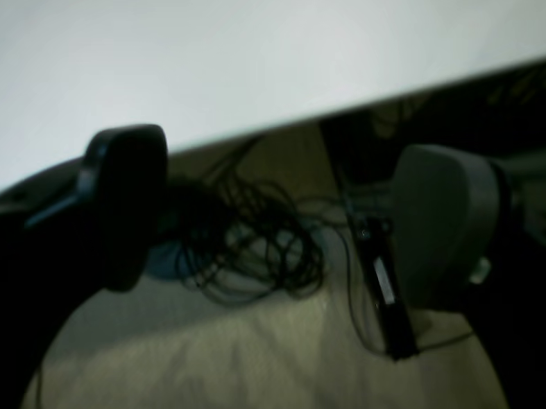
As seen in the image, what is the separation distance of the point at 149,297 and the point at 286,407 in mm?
433

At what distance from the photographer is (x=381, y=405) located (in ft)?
3.054

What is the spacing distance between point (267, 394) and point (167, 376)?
0.812 feet

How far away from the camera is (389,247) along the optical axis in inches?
33.99

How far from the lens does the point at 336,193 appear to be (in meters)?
0.922

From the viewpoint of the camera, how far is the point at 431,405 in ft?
3.052

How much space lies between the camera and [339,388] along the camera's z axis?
0.930 m

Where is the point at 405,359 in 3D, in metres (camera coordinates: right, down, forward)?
(0.311, 0.362, 0.861)

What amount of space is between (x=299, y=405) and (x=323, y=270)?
34.1 cm

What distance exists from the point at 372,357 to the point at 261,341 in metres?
0.280

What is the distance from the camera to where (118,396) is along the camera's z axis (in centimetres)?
93.9

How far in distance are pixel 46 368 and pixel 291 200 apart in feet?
2.359

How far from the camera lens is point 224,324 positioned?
3.057 feet

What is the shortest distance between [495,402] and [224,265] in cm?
77.5

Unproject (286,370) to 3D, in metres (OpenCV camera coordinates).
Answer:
(0.034, 0.410, 0.929)

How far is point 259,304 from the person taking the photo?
930 mm

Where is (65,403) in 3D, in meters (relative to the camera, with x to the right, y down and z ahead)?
(-0.500, 0.482, 0.944)

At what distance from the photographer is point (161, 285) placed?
3.072 feet
